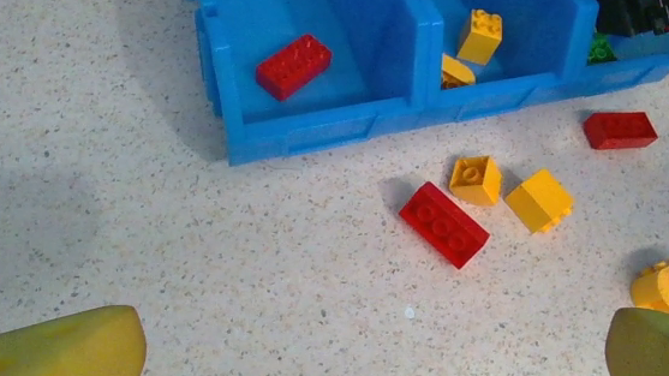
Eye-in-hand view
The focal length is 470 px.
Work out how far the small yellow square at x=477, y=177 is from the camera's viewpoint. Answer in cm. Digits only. 38.7
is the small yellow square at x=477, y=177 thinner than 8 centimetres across Yes.
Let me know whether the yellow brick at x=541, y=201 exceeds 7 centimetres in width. No.
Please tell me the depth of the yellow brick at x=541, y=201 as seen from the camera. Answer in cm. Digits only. 37.9
